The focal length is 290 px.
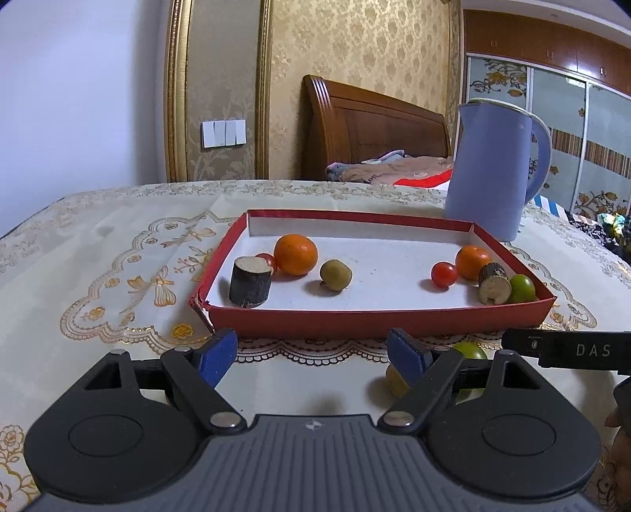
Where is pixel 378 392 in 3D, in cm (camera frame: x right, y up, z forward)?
(4.3, -8.4, 17.5)

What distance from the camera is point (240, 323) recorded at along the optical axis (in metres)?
0.199

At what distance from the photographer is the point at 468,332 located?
8.73 inches

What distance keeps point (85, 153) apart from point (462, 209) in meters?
0.989

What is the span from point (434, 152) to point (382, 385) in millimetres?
2391

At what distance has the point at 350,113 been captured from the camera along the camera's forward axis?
1309 mm

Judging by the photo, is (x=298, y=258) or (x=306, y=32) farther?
(x=306, y=32)

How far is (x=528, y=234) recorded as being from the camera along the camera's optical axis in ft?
1.549

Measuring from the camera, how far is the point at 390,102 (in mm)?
1570

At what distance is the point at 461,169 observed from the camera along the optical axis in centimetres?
44.3

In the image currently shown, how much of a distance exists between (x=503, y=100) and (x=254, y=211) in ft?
12.283

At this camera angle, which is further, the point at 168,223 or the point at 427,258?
the point at 168,223

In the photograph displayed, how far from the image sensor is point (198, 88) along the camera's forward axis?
783 mm

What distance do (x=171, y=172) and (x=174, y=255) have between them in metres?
0.659

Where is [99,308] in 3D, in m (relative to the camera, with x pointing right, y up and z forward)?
(-0.202, -0.044, 0.224)

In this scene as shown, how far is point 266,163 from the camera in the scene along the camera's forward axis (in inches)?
43.62

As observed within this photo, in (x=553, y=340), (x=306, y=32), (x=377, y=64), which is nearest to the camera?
(x=553, y=340)

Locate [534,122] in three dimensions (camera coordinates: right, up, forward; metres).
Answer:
(0.393, 0.247, 0.369)

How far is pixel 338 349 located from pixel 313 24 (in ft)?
4.667

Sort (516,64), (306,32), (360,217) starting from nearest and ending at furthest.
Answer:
(360,217) < (306,32) < (516,64)

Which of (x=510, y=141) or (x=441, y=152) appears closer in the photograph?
(x=510, y=141)

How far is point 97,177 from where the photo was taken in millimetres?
712

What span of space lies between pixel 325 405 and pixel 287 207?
1.197 feet
